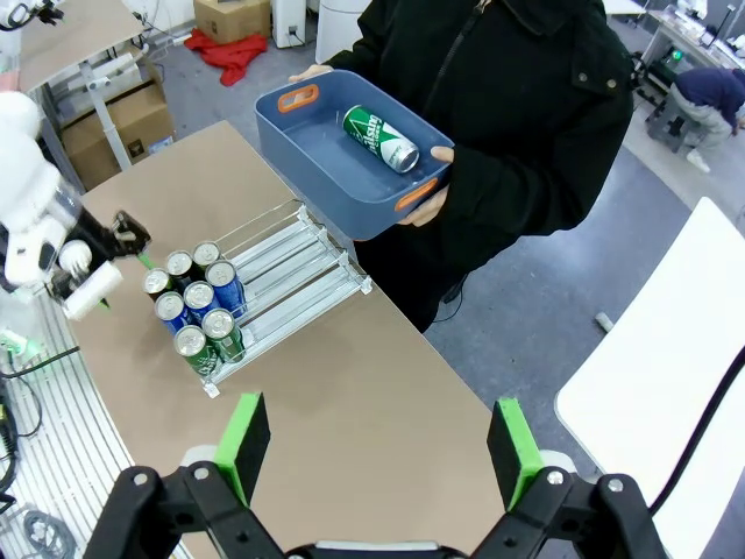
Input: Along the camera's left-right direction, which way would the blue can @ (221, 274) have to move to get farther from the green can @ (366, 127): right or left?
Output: Left
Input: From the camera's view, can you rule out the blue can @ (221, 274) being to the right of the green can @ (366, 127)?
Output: Yes
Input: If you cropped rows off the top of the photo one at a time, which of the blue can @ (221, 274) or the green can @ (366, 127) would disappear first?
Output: The green can
